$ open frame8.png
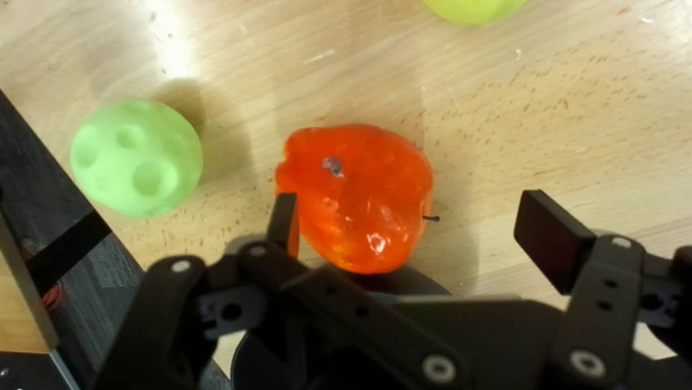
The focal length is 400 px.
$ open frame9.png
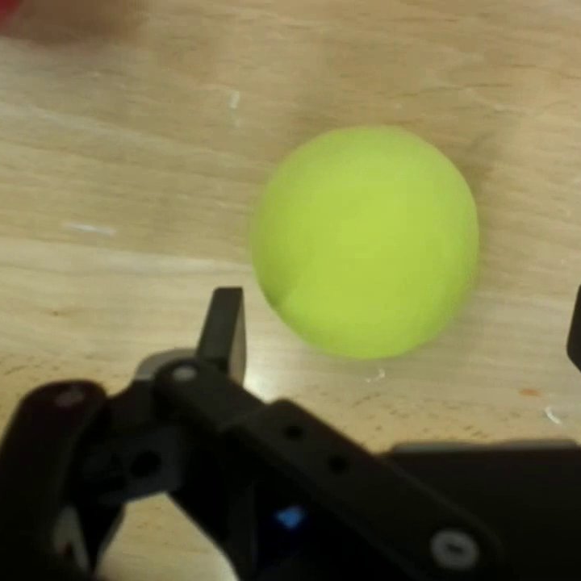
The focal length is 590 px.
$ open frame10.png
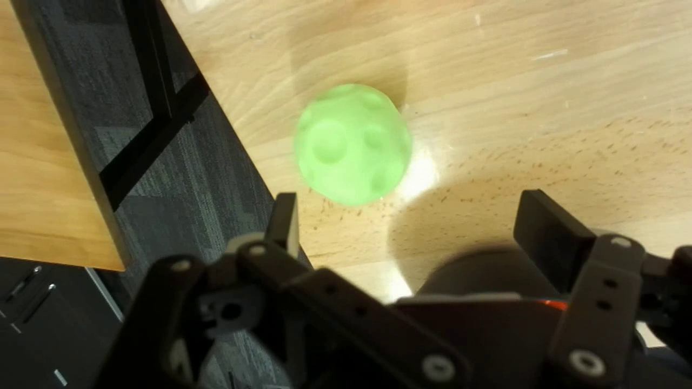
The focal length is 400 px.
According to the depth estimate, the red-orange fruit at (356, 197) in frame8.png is 181 millimeters from the camera.
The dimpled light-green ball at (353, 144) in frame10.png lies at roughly 192 millimeters from the camera.
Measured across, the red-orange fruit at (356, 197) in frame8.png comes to 76 millimeters.
